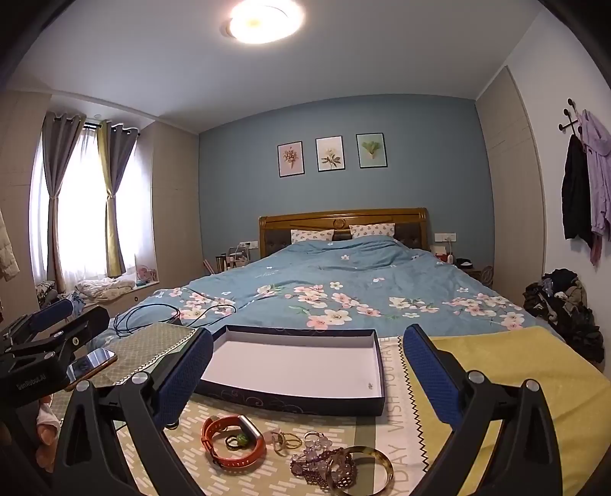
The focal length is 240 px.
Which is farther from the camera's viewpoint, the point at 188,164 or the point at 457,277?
the point at 188,164

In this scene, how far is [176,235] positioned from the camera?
8.221ft

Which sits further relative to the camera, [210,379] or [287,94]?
[287,94]

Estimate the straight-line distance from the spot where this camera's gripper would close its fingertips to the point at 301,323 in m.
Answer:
0.536

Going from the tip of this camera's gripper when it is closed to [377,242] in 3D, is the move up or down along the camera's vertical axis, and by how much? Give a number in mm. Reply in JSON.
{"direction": "up", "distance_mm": 227}

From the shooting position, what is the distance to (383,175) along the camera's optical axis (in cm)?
223.3

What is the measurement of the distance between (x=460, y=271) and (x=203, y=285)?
152.1 cm

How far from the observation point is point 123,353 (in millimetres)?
350

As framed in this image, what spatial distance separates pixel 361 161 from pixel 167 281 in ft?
8.304

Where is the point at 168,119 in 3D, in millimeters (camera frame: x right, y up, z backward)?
(-1686, 1765, -2097)

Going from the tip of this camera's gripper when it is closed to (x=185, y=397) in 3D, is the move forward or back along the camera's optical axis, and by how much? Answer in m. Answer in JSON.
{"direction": "back", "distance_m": 0.058}

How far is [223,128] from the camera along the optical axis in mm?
2632

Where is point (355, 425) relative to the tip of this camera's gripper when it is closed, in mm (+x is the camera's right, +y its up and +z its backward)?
(54, -147, -88)

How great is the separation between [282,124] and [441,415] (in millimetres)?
2943

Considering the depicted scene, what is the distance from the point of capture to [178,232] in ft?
8.262

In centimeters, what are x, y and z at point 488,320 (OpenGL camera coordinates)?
(57.4, -17.8, -56.2)

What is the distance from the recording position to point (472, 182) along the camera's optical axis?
6.412ft

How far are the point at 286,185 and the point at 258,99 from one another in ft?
3.623

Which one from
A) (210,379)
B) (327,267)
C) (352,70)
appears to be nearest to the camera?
(210,379)

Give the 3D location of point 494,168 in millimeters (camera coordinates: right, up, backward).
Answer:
(2001, 1026, -1741)

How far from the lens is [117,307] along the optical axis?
1645mm

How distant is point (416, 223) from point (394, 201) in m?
0.320

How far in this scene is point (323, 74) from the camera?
173.0cm

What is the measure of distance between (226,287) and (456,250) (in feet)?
7.363

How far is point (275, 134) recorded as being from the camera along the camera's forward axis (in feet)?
8.097

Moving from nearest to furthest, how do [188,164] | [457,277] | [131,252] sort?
[457,277] < [131,252] < [188,164]
